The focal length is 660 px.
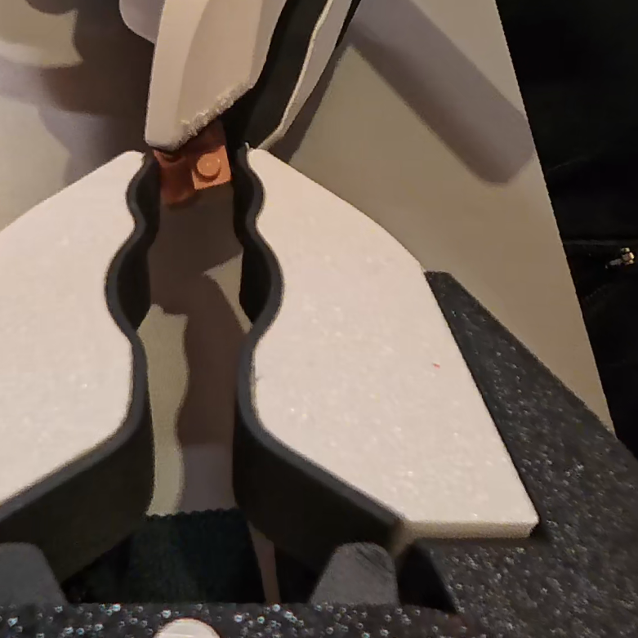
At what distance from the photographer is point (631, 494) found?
0.249ft

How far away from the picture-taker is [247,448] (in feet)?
0.243

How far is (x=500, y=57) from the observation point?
0.262m

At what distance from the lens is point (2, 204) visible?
0.156 meters

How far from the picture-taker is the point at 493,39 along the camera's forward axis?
10.40 inches

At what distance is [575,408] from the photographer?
0.084 m

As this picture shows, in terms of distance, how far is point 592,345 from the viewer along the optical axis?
0.244m

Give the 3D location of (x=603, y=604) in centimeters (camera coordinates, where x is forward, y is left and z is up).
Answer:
(6.7, -2.3, -2.3)

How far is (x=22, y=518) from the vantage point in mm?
63

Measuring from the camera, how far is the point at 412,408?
0.261 feet
